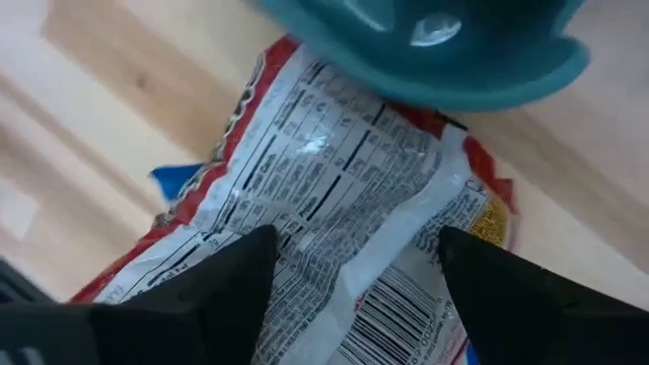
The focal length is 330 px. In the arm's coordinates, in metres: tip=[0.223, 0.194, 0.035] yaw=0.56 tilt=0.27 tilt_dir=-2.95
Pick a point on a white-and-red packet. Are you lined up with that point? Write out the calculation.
White-and-red packet: at (345, 212)
Going straight down, the gripper lands at: (376, 196)
Error right in the image ≈ -0.005 m
Error up in the image ≈ 0.009 m, ignoring height (the point only appears below the landing spot because of the viewpoint)
Image right, in the arm's axes = (cos(yaw), sin(yaw)) = (cos(0.56), sin(0.56)) = (0.847, 0.531)
Image up, in the arm's axes = (-sin(yaw), cos(yaw)) = (-0.531, 0.847)
Move = error right × image right + error up × image up = -0.005 × (0.847, 0.531) + 0.009 × (-0.531, 0.847) = (-0.009, 0.005) m
New position = tip + move = (0.223, 0.194) + (-0.009, 0.005) = (0.214, 0.199) m
Distance to move = √((-0.009)² + 0.005²) = 0.010 m
Lined up (within 0.02 m)? 0.010 < 0.02, so yes
